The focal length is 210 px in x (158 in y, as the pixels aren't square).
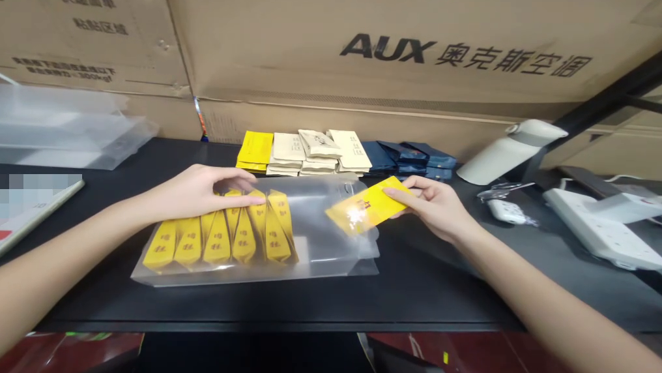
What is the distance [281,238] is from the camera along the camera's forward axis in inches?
8.81

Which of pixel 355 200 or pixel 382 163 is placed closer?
pixel 355 200

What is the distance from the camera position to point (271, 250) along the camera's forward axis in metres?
0.209

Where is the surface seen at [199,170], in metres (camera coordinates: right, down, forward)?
(-0.148, -0.024, 0.210)

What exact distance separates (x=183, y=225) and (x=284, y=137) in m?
0.276

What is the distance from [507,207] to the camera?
0.431 m

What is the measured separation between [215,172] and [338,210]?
0.554ft

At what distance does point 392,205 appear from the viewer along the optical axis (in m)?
0.302

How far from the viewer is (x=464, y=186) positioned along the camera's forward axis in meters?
0.521

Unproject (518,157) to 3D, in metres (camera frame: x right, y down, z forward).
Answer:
(0.341, -0.074, 0.440)

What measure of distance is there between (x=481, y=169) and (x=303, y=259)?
0.428 metres

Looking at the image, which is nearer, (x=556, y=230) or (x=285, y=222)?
(x=285, y=222)

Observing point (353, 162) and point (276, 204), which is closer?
point (276, 204)

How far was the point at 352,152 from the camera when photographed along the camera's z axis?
38.0cm

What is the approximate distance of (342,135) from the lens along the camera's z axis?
1.328ft

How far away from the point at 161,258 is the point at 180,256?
0.016m

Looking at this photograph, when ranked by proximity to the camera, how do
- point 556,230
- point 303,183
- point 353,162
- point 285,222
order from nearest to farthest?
point 285,222
point 303,183
point 353,162
point 556,230

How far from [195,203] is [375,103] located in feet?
1.196

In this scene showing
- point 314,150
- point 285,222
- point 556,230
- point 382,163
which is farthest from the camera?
point 556,230

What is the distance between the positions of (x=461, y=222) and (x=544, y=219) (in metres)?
0.314

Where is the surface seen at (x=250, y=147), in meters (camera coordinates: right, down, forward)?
(-0.153, -0.098, 0.364)

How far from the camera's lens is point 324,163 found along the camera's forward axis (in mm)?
343

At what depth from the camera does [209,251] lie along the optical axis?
7.56 inches
